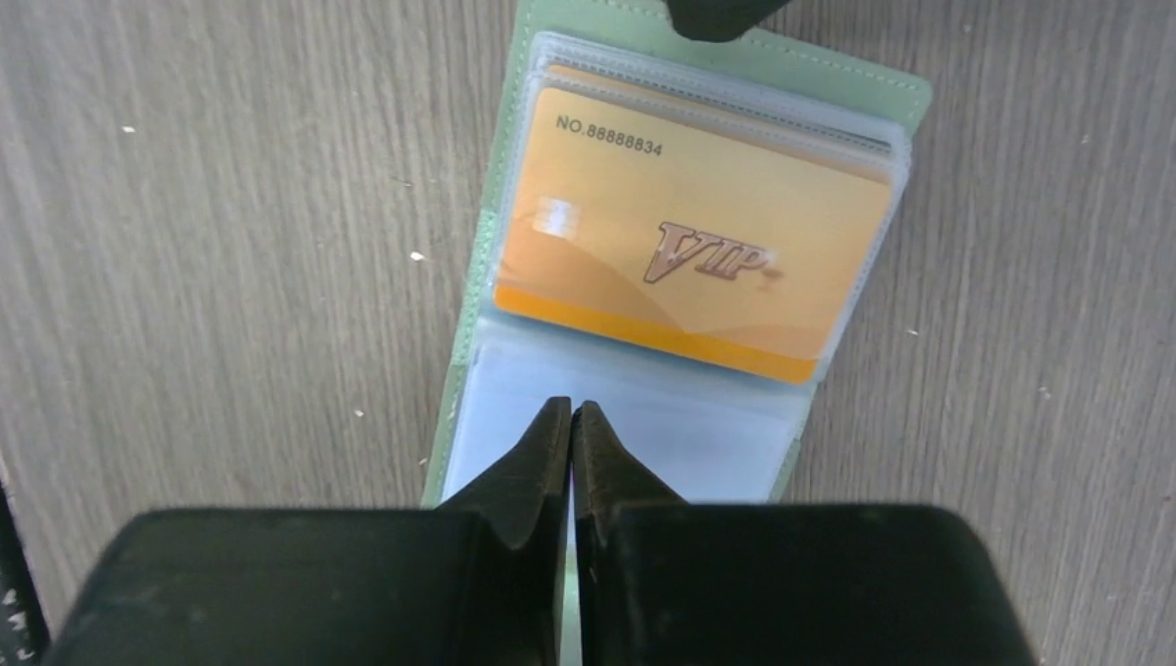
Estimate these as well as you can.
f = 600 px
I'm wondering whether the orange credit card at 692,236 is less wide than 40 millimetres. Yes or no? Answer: No.
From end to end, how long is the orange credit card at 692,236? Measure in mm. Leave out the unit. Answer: 86
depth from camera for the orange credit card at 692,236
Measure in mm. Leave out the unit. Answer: 143
